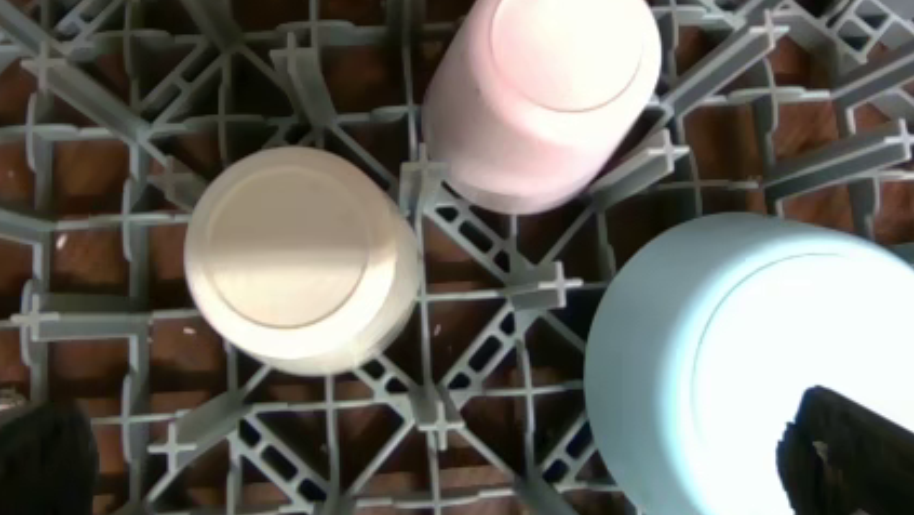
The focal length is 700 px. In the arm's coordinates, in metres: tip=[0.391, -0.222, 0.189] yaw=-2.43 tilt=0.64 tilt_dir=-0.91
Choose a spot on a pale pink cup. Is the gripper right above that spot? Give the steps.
Pale pink cup: pixel (547, 74)
Where the gripper would land: (412, 386)
Error right in the image ≈ 0.037 m
Error up in the image ≈ 0.091 m
Image right, in the arm's axes = (cos(yaw), sin(yaw)) = (cos(-2.43), sin(-2.43)) = (-0.757, -0.653)
Image up, in the arm's axes = (-sin(yaw), cos(yaw)) = (0.653, -0.757)
Move = error right × image right + error up × image up = 0.037 × (-0.757, -0.653) + 0.091 × (0.653, -0.757) = (0.031, -0.093) m
Target = tip + move = (0.391, -0.222) + (0.031, -0.093) = (0.422, -0.315) m
Length of the move = √(0.031² + (-0.093)²) = 0.098 m
Lined up (within 0.02 m)? 0.098 ≥ 0.02, so no
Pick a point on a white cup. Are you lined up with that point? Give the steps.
White cup: pixel (301, 258)
Where the gripper would land: (412, 386)
Error right in the image ≈ -0.031 m
Error up in the image ≈ 0.037 m
Image right, in the arm's axes = (cos(yaw), sin(yaw)) = (cos(-2.43), sin(-2.43)) = (-0.757, -0.653)
Image up, in the arm's axes = (-sin(yaw), cos(yaw)) = (0.653, -0.757)
Move = error right × image right + error up × image up = -0.031 × (-0.757, -0.653) + 0.037 × (0.653, -0.757) = (0.048, -0.008) m
Target = tip + move = (0.391, -0.222) + (0.048, -0.008) = (0.439, -0.230) m
Length of the move = √(0.048² + (-0.008)²) = 0.049 m
Lined up (within 0.02 m)? 0.049 ≥ 0.02, so no
